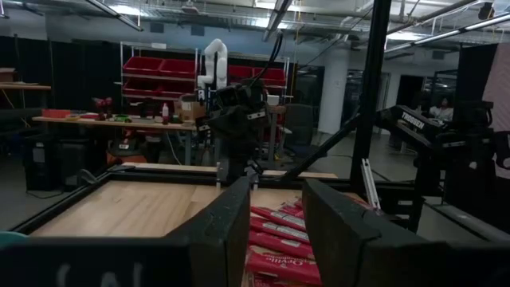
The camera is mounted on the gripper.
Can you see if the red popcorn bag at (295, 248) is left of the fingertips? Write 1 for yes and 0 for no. 0
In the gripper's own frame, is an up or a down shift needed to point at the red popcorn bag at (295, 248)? down
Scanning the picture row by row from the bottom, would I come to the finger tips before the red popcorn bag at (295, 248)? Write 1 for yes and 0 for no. 0
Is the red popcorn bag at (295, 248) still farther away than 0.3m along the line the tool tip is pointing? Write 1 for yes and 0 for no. 0
